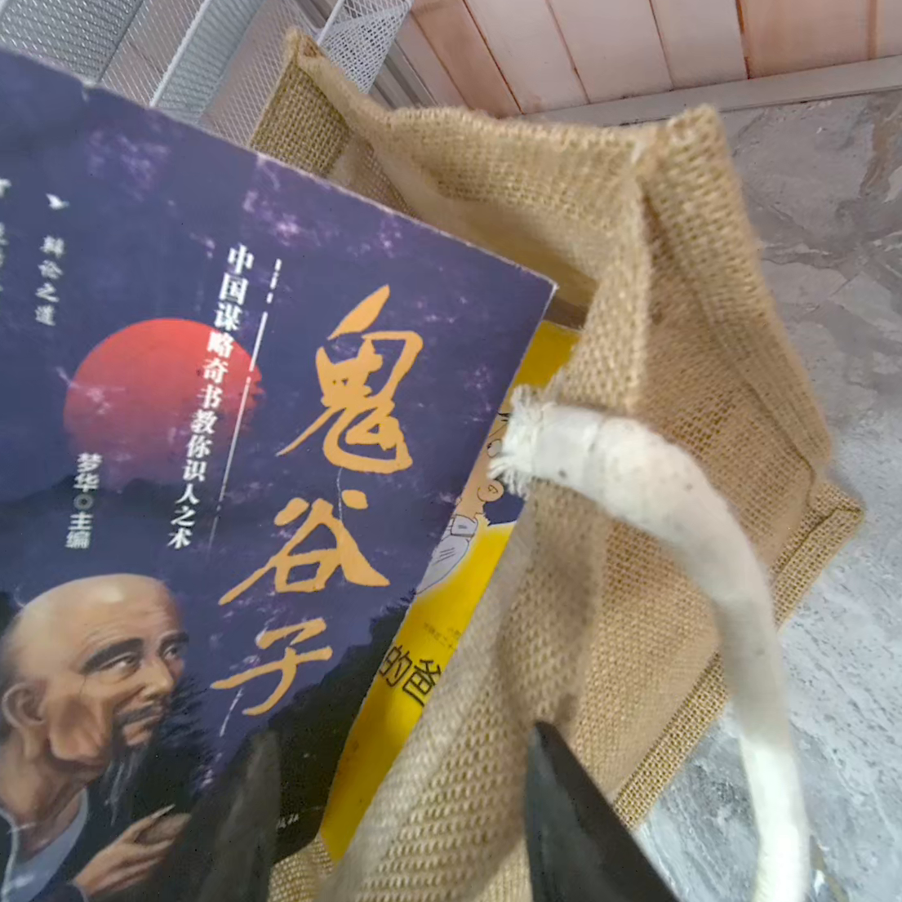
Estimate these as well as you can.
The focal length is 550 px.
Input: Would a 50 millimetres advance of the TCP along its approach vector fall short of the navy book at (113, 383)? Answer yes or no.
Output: No.
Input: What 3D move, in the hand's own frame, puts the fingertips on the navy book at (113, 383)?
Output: Move the gripper 5.3 centimetres to the left, 5.3 centimetres up and 3.0 centimetres forward.
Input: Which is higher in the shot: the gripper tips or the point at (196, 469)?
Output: The point at (196, 469) is higher in the shot.
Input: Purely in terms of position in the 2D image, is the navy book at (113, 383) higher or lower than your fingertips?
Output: The navy book at (113, 383) is higher in the 2D image.
